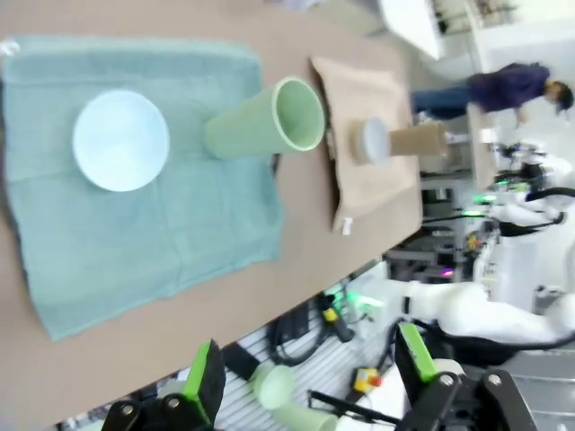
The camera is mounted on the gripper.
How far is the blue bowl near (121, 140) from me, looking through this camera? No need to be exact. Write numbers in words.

Thirty-four centimetres

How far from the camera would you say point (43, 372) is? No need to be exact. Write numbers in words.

Thirty centimetres

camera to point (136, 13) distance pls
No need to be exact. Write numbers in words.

Thirty-seven centimetres

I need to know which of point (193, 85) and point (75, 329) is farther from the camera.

Point (193, 85)

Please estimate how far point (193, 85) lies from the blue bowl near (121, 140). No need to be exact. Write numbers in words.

Fourteen centimetres

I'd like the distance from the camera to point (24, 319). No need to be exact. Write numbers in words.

Twenty-eight centimetres

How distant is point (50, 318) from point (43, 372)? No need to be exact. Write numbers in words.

Eight centimetres

